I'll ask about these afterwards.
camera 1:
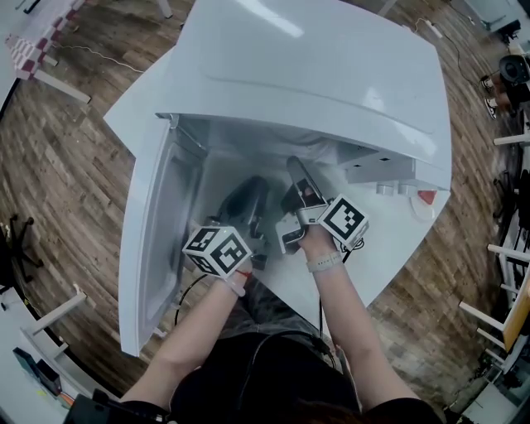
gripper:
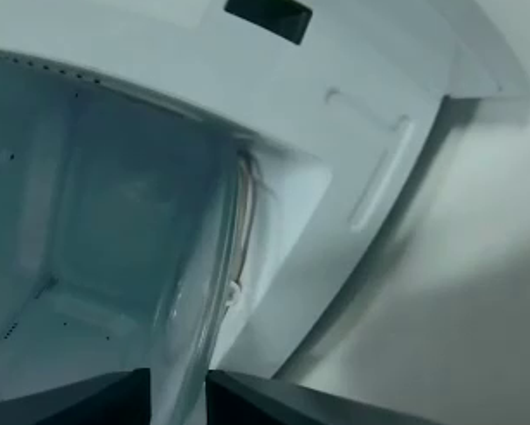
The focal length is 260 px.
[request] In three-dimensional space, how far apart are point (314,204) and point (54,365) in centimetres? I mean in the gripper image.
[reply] 31.3
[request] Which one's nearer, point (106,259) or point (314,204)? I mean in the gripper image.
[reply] point (314,204)
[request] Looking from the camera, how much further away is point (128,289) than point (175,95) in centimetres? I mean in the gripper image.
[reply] 26.4
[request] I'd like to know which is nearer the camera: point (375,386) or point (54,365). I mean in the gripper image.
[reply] point (375,386)
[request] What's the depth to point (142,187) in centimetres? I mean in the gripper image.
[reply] 29.4
